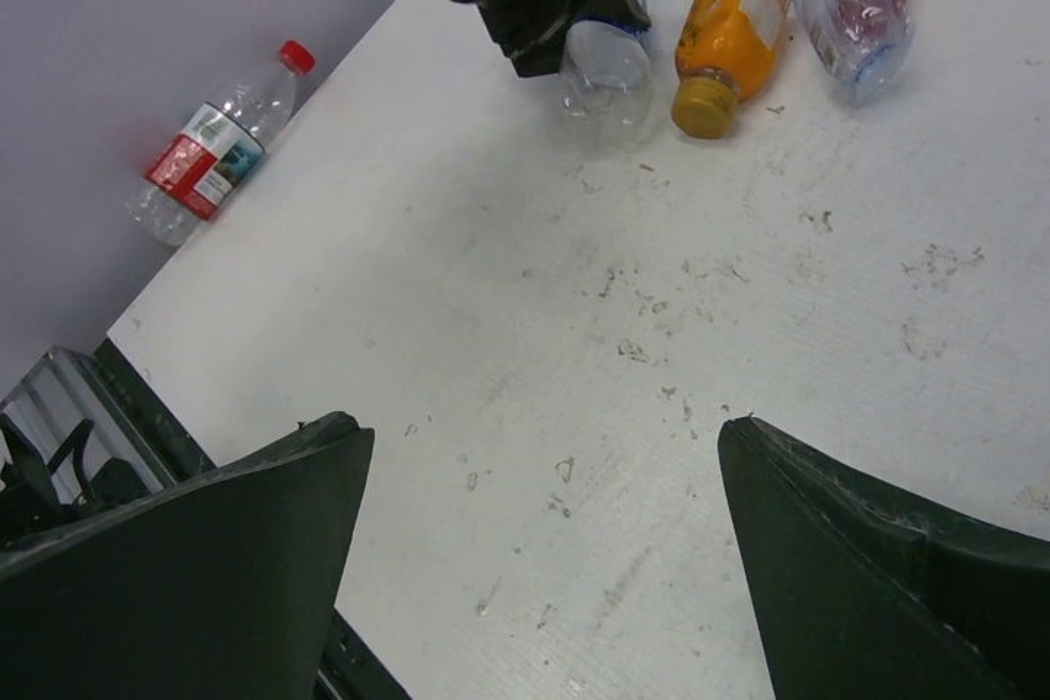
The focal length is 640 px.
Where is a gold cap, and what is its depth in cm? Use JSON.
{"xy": [703, 105], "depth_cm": 39.9}
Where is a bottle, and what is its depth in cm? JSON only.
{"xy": [213, 152], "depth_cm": 57.3}
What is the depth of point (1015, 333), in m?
0.304
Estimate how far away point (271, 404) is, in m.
0.470
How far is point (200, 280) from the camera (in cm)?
57.1
